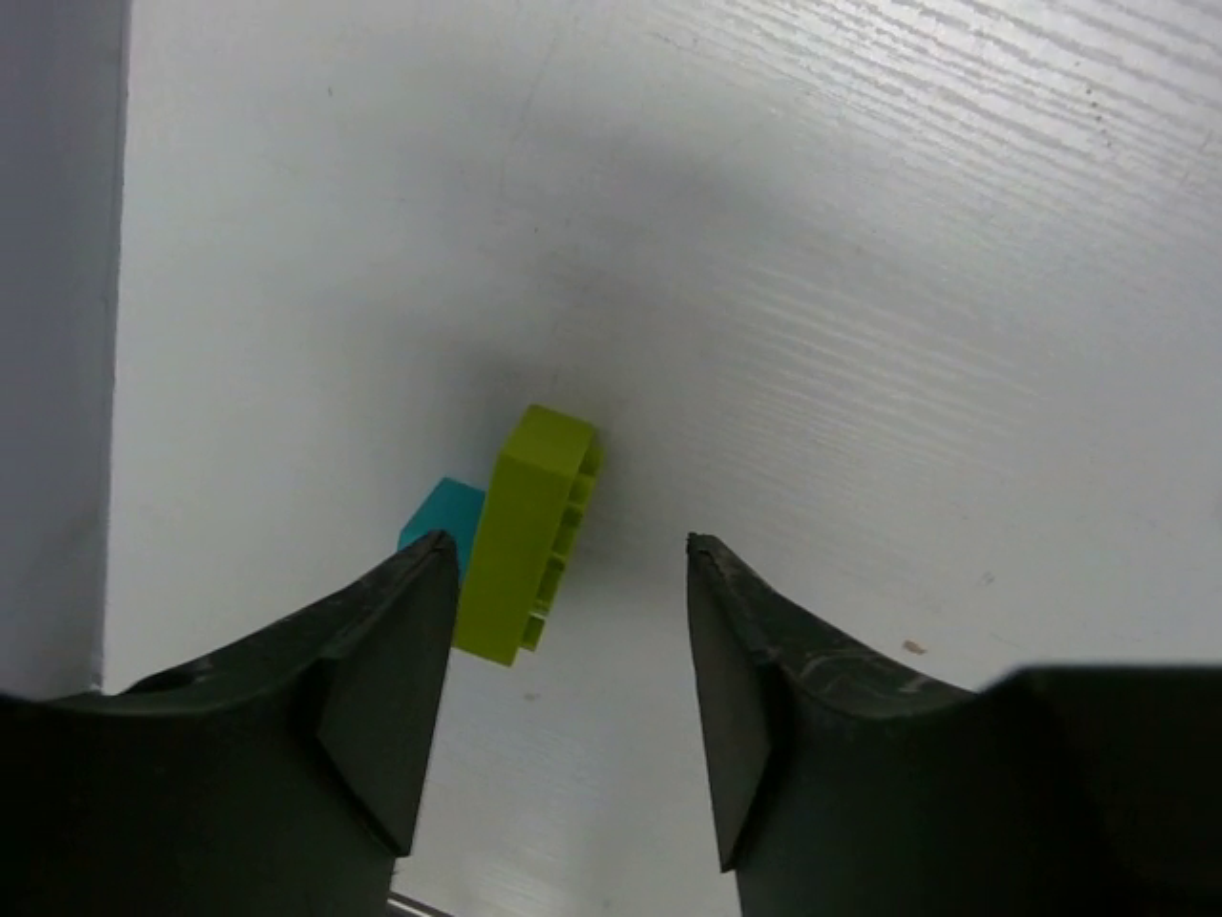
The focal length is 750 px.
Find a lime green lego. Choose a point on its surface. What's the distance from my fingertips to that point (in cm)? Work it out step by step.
Where the fingertips would meet: pixel (569, 550), depth ≈ 14.9 cm
Lime green lego: pixel (541, 488), depth ≈ 18.1 cm
Forward = object depth - fingertip depth = 18.1 - 14.9 = 3.2 cm
Right of the fingertips ≈ -0.8 cm
Down from the fingertips ≈ -1.1 cm
Total distance = √(forward² + right² + down²) = √(3.2² + (-0.8)² + (-1.1)²) = 3.5 cm
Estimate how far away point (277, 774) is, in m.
0.067
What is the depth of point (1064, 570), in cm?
19.9
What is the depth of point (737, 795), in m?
0.093
